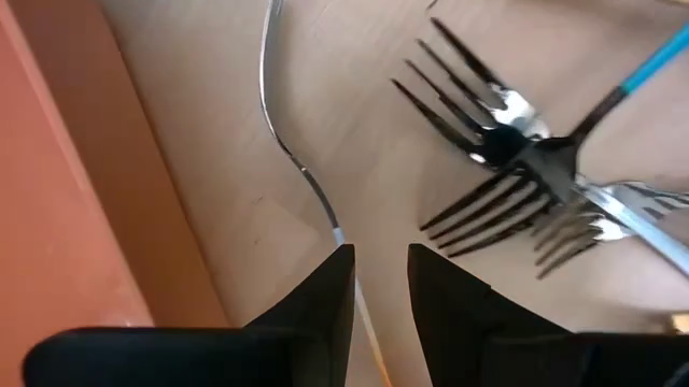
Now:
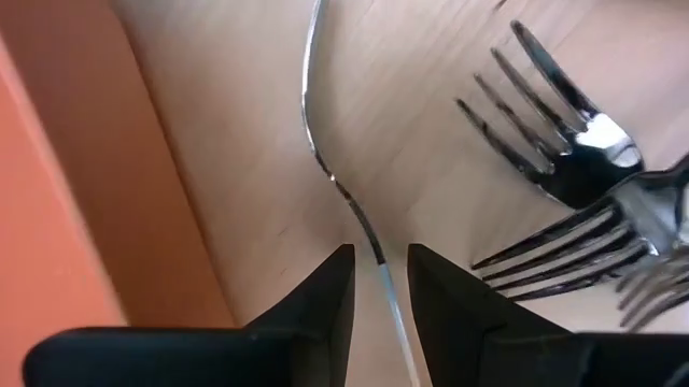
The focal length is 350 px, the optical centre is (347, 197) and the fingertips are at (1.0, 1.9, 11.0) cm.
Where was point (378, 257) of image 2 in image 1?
[333, 222]
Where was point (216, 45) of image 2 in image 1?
[190, 40]
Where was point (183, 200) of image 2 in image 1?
[164, 177]
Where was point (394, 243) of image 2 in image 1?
[349, 210]
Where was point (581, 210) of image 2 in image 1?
[502, 169]
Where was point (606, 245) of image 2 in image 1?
[523, 199]
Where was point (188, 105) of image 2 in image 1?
[166, 93]
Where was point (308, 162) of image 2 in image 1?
[271, 144]
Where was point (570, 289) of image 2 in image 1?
[498, 239]
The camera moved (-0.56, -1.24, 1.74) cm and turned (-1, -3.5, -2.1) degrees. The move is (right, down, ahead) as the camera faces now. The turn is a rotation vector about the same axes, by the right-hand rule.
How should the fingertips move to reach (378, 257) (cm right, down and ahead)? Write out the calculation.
Match in image 1: (333, 222)
Lens distortion: small
Corrected for the turn = (333, 222) rotated by (1, 3.5, 2.1) degrees = (354, 216)
Disparity in y = 216 - 257 = -41 px
Pixels from centre = 216 - 197 = 19 px
Depth = (focal length * move down - pixels from centre * move ahead) / disparity = (350 * (-1.24) - 19 * 1.74) / (-41) = (-434 - 33.06) / (-41) = -467.06 / (-41) = 11.4 cm
Right of the camera = (x - centre x) * depth / focal length = (378 - 347) * 11.4 / 350 = 1.0 cm
Down from the camera = (y - centre y) * depth / focal length = (257 - 197) * 11.4 / 350 = 2.0 cm
From the fingertips = (right, down, depth) - fingertips = (1.0, 2.0, 11.4) - (1.0, 1.9, 11.0) = (0.0, 0.1, 0.4) cm
Between the fingers? yes
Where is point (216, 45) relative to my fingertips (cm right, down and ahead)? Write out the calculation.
Match in image 1: (190, 40)
Lens distortion: small, but the parallax is too slight for a reliable depth
Depth by eye ~ 10.3 cm
Right of the camera = (x - centre x) * depth / focal length = (216 - 347) * 10.3 / 350 = -3.9 cm
Down from the camera = (y - centre y) * depth / focal length = (45 - 197) * 10.3 / 350 = -4.5 cm
From the fingertips = (right, down, depth) - fingertips = (-3.9, -4.5, 10.3) - (1.0, 1.9, 11.0) = (-4.9, -6.4, -0.7) cm
Between the fingers? no
